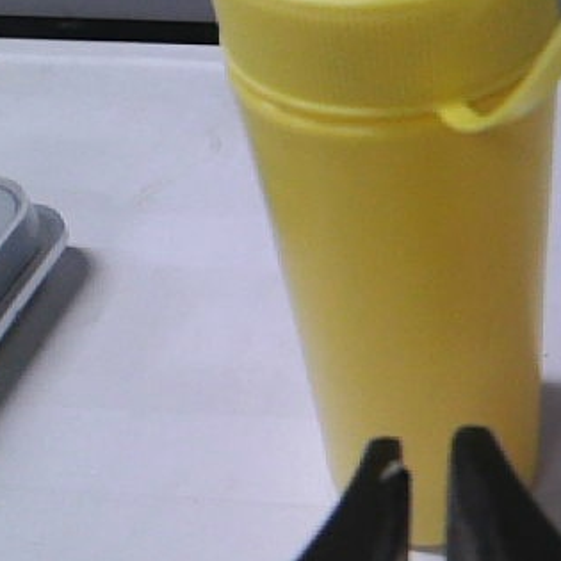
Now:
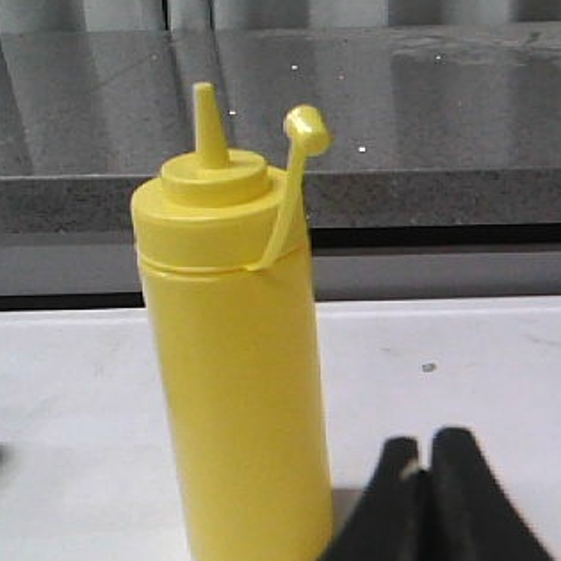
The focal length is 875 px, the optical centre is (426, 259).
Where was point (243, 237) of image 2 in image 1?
[441, 49]
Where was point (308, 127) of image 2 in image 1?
out of view
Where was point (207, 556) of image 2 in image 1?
hidden
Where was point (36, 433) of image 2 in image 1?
[133, 237]
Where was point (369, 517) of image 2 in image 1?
on the gripper
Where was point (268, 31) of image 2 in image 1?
out of view
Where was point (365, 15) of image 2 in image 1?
out of view
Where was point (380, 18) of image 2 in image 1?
out of view
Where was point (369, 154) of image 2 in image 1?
out of view
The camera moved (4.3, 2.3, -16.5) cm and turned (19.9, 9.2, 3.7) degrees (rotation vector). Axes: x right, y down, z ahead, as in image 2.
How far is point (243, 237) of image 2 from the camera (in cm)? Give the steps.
Match in image 1: (441, 49)
Lens distortion: small
Without the rotation = (441, 49) rotated by (-19.9, -9.2, -3.7) degrees = (296, 361)
Disparity in y = 361 - 237 = 124 px
Pixels from centre = 361 - 259 = 102 px
Depth = (focal length · move down - pixels from centre · move ahead) / disparity = (875 · 2.3 - 102 · (-16.5)) / 124 = (2012.5 - (-1683)) / 124 = 3695.5 / 124 = 29.8 cm
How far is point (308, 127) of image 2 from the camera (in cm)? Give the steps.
Match in image 1: out of view, so can't triangulate
Depth by eye ≈ 23.8 cm
